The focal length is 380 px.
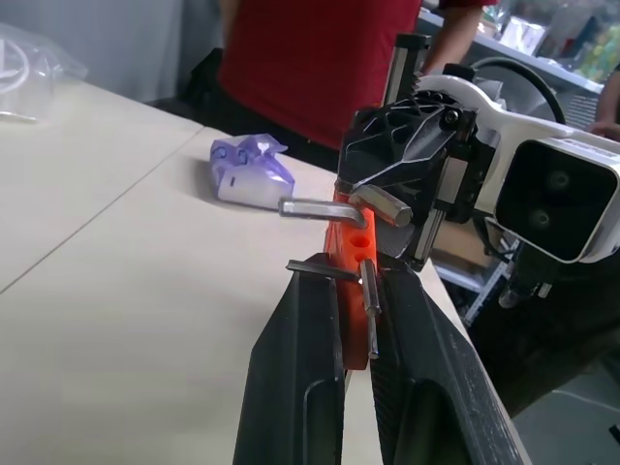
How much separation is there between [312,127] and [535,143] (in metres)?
0.665

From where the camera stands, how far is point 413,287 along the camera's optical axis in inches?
3.00

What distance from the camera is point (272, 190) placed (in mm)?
471

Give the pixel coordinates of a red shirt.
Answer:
(320, 58)

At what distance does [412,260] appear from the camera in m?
0.176

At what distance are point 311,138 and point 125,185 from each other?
0.450 metres

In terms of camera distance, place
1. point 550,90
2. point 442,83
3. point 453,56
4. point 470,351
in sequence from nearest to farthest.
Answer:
point 470,351, point 442,83, point 550,90, point 453,56

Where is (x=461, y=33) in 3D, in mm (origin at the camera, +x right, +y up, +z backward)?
(302, 403, -759)

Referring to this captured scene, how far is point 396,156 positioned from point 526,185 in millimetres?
64

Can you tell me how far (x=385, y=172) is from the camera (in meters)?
0.106

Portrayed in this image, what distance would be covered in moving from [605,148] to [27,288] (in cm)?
32.6

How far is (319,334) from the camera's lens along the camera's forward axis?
2.55 inches

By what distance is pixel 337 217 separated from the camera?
0.282ft

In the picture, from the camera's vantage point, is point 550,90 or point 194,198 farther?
point 194,198

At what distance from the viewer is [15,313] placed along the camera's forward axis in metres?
0.233

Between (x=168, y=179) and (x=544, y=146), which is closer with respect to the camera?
(x=544, y=146)

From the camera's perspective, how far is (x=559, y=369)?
88.5 centimetres

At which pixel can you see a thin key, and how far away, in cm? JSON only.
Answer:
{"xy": [370, 295], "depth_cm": 7.3}

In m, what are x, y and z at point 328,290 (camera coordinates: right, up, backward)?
(0.004, -0.011, -0.074)
